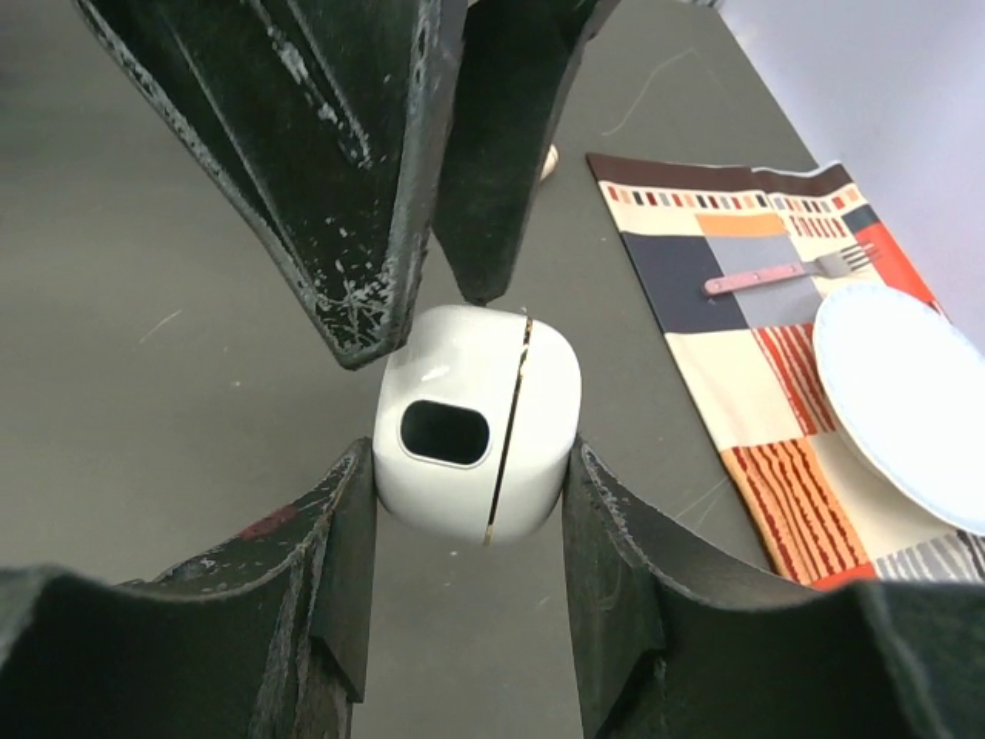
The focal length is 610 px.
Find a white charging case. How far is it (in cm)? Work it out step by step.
Pixel: (480, 393)
Opposite edges: (453, 535), (498, 311)
Size in the image = √((498 − 453)² + (535 − 311)²) = 228 px
True size ≈ 5.1 cm
Distance from the camera = focal length × true size ÷ size in the image = 610 × 5.1 ÷ 228 = 13.6 cm
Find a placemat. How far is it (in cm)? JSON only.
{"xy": [836, 524], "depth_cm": 40.3}
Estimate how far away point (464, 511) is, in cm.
13.1
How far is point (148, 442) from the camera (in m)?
0.284
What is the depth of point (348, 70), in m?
0.094
